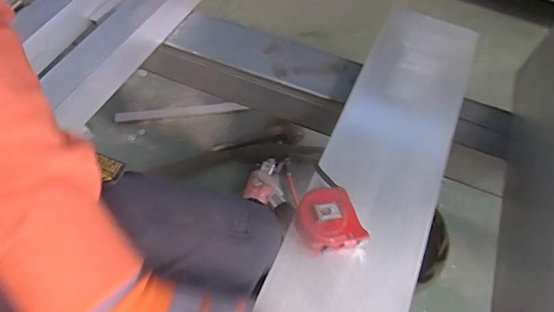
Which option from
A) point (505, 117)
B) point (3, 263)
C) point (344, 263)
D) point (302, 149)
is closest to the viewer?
point (3, 263)

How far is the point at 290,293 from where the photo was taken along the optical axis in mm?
409

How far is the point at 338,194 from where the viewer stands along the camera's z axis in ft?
1.439

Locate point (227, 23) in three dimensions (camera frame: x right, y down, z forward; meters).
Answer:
(-0.090, -0.242, 0.706)

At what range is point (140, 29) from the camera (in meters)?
0.663

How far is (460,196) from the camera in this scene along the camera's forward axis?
1.118m

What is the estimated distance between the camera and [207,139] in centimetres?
117.2

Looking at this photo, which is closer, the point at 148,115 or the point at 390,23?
the point at 390,23

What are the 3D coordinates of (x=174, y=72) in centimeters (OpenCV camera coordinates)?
(-19.2, -15.7, 72.6)

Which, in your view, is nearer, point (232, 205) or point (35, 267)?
point (35, 267)

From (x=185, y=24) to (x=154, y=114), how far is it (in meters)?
0.580

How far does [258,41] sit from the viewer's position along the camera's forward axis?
66.8 centimetres

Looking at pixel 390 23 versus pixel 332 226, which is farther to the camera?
pixel 390 23

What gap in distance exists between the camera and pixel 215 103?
126.0 centimetres

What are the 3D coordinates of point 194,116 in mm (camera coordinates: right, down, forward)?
(-264, -126, 1237)

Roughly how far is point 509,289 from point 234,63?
0.870 meters

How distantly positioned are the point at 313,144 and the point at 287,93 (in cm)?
52.2

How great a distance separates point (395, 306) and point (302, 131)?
76.1 centimetres

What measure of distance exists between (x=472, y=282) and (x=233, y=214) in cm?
91.3

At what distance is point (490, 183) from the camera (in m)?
0.641

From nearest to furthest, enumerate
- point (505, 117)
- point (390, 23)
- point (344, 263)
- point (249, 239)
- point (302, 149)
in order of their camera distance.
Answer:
point (249, 239) → point (344, 263) → point (505, 117) → point (390, 23) → point (302, 149)

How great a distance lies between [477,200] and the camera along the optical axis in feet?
3.605

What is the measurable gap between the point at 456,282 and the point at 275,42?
0.830 meters
